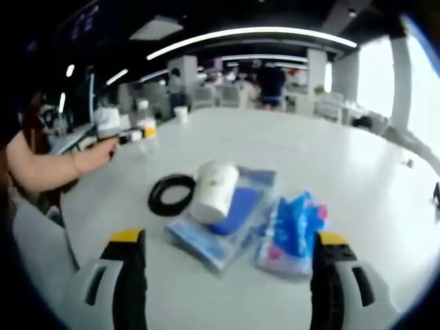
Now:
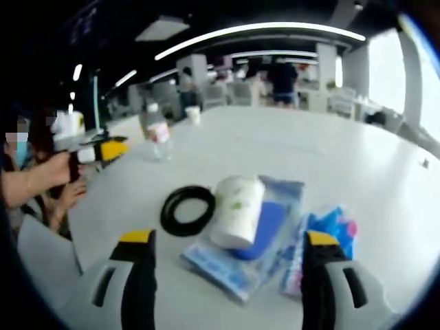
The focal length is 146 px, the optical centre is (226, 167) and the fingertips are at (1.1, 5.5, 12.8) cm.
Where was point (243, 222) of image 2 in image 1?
[217, 196]
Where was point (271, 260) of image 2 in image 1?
[244, 235]
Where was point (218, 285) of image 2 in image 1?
[197, 256]
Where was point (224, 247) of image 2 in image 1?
[203, 223]
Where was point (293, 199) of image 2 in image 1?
[266, 185]
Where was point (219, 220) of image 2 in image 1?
[197, 195]
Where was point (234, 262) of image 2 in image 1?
[211, 236]
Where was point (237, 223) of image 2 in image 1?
[212, 196]
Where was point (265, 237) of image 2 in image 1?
[239, 216]
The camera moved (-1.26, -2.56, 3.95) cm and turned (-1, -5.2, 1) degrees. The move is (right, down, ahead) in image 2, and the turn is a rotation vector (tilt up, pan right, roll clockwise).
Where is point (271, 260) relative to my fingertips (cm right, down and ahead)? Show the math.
Same point in image 1: (244, 235)
Lens distortion: too large to triangulate
Depth ≈ 15.6 cm
Right of the camera ≈ 5.8 cm
Down from the camera ≈ 12.2 cm
Offset = (right, down, depth) − fingertips = (5.8, 12.2, 15.6) − (1.1, 5.5, 12.8) = (4.7, 6.7, 2.8) cm
Between the fingers? no
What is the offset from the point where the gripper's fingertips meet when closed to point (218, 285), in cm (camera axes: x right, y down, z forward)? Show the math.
Same point in image 1: (197, 256)
Lens distortion: too large to triangulate
Depth ≈ 14.1 cm
Right of the camera ≈ -1.0 cm
Down from the camera ≈ 15.0 cm
Offset = (right, down, depth) − fingertips = (-1.0, 15.0, 14.1) − (1.1, 5.5, 12.8) = (-2.1, 9.5, 1.3) cm
Between the fingers? no
